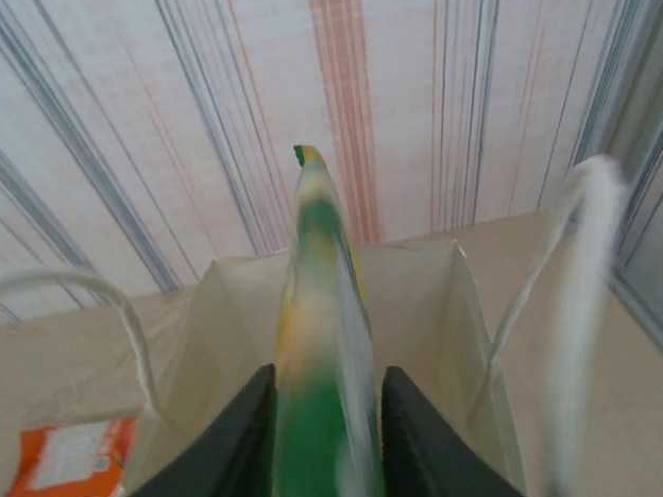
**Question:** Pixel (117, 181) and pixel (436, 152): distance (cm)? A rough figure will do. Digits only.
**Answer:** 34

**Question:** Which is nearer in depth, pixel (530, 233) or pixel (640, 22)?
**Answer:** pixel (640, 22)

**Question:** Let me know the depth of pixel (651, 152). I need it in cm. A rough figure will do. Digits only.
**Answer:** 44

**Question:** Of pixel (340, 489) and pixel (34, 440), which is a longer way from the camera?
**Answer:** pixel (34, 440)

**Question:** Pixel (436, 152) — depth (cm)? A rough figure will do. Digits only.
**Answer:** 47

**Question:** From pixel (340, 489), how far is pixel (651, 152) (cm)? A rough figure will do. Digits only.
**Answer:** 51

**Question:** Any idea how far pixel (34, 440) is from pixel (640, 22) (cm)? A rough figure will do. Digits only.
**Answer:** 70

